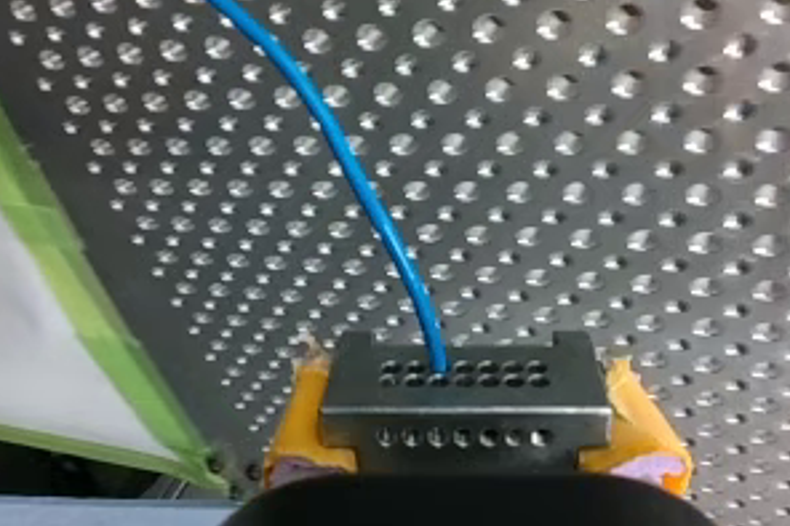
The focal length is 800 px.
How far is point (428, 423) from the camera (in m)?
0.12
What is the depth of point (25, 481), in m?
0.98
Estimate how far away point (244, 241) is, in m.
0.35
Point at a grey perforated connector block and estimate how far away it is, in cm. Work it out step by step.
Pixel: (497, 417)
Edges: (324, 403), (607, 403)
Size in pixels = 607 - 324 = 283 px
Real size ~ 4.3 cm
Depth = focal length * real size / size in pixels = 800 * 4.3 / 283 = 12.2 cm
